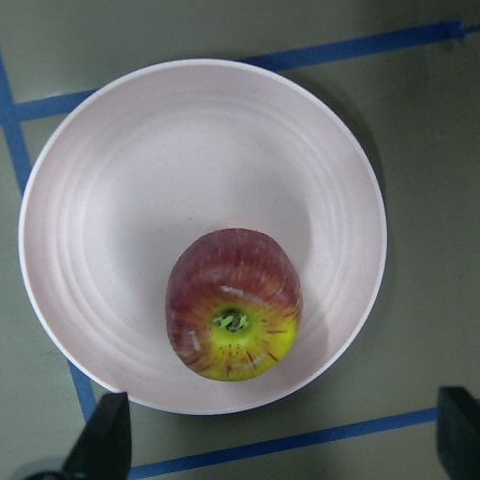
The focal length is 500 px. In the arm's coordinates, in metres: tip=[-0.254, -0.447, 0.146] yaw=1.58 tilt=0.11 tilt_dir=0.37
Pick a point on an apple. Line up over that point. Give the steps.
Apple: at (233, 298)
Spot straight below the gripper: (260, 313)
Error right in the picture ≈ -0.012 m
Error up in the picture ≈ 0.007 m
Picture right, in the arm's axes = (cos(yaw), sin(yaw)) = (cos(1.58), sin(1.58)) = (-0.009, 1.000)
Picture up, in the arm's axes = (-sin(yaw), cos(yaw)) = (-1.000, -0.009)
Move = error right · picture right + error up · picture up = -0.012 · (-0.009, 1.000) + 0.007 · (-1.000, -0.009) = (-0.007, -0.012) m
Goal = tip + move = (-0.254, -0.447) + (-0.007, -0.012) = (-0.261, -0.459) m
Distance to move = √((-0.007)² + (-0.012)²) = 0.014 m
Lined up before the move (within 0.02 m)? 0.014 < 0.02, so yes
